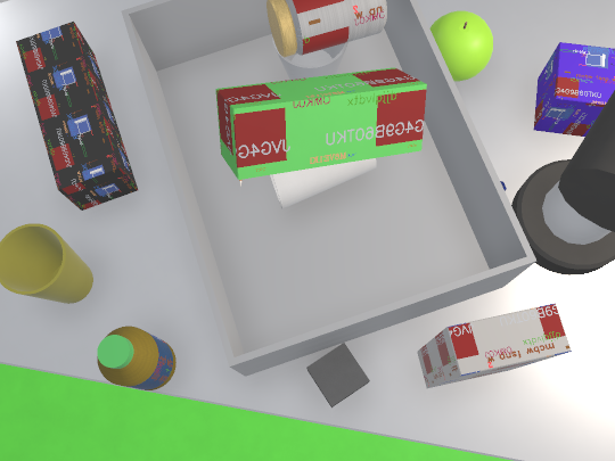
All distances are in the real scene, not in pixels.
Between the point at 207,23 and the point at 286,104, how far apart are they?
0.227 meters

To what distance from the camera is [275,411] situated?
2.249 feet

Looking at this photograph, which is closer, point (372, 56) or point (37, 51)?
point (37, 51)

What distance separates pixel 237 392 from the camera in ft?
2.272

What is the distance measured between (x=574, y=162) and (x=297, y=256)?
0.310m

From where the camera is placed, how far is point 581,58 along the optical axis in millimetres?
709

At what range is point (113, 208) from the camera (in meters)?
0.758

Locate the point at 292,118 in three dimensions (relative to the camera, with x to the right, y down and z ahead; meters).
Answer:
(-0.014, -0.103, 0.600)

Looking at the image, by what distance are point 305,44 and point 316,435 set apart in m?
0.934

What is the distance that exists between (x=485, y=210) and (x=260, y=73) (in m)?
0.325

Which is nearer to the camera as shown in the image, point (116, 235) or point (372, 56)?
point (116, 235)

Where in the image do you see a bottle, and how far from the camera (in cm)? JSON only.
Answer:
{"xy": [136, 359], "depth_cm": 59.8}

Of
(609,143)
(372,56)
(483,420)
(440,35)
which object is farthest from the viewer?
(372,56)

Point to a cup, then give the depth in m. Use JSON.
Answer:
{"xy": [40, 263], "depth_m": 0.704}

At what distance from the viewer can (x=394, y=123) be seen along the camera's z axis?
64.1 cm

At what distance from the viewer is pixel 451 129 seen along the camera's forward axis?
69.2 cm

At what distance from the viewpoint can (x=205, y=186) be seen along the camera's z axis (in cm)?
76.0

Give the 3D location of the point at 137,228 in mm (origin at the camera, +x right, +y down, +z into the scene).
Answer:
(-199, -3, 750)

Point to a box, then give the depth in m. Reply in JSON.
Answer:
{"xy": [319, 121], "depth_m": 0.611}

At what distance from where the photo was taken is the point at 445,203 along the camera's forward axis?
0.745 metres
